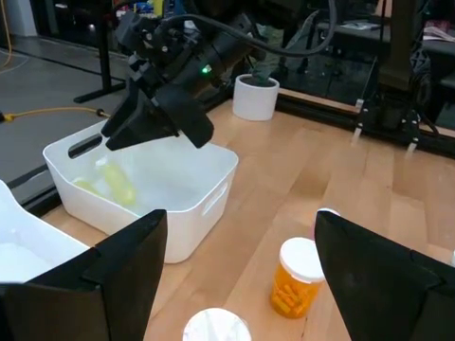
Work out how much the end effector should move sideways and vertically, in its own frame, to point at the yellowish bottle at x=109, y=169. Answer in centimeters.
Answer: Left 15.8 cm and down 8.4 cm
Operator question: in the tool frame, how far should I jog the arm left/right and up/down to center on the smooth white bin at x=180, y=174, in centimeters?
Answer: Left 5.8 cm and down 9.1 cm
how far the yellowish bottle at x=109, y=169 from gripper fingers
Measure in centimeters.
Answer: Approximately 35.6 cm
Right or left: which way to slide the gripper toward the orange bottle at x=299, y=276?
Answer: Right
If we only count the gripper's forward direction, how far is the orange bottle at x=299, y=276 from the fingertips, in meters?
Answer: Approximately 0.109 m
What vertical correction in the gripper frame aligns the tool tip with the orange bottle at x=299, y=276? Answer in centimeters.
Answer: Down 10.8 cm
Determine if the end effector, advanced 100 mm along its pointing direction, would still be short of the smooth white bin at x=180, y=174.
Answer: Yes
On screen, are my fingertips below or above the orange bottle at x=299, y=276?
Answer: Above
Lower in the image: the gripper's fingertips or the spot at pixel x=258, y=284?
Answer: The spot at pixel x=258, y=284
